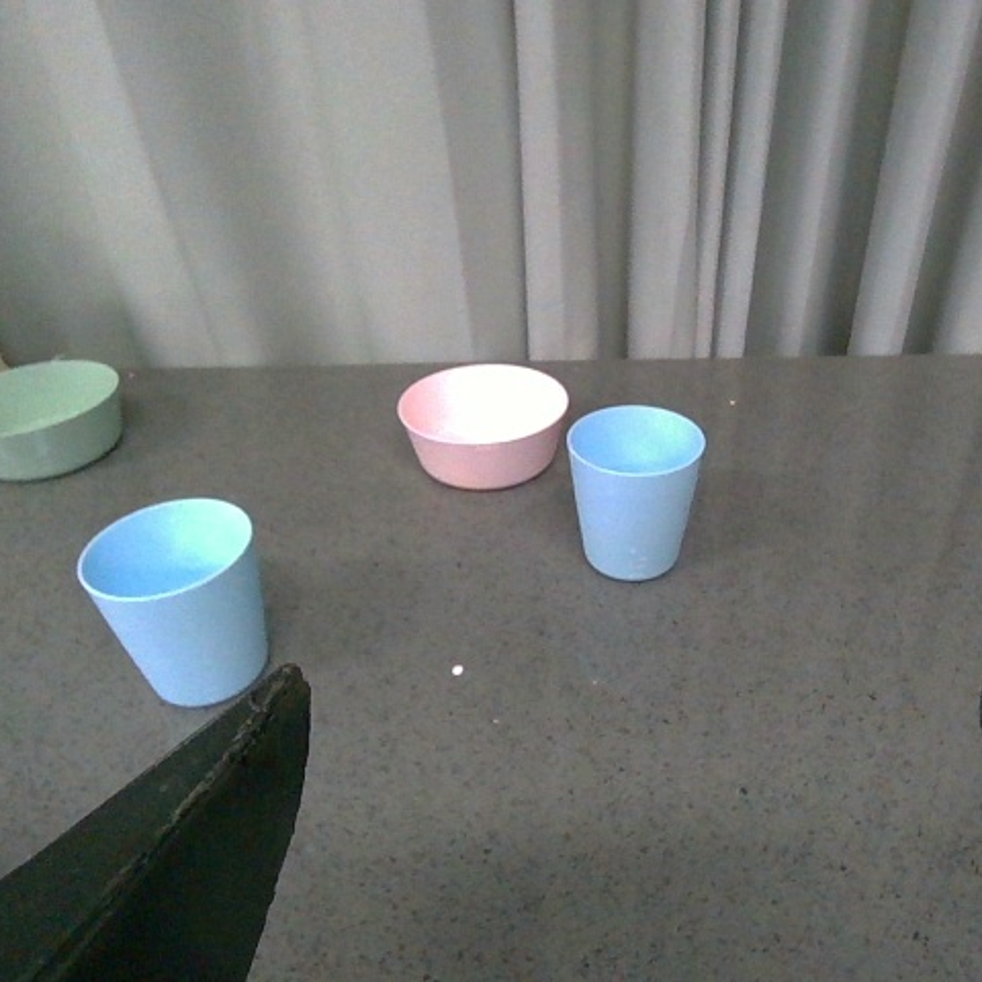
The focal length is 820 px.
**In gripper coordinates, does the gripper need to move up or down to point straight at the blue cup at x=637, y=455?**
Down

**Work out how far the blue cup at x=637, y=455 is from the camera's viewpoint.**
Approx. 0.492 m

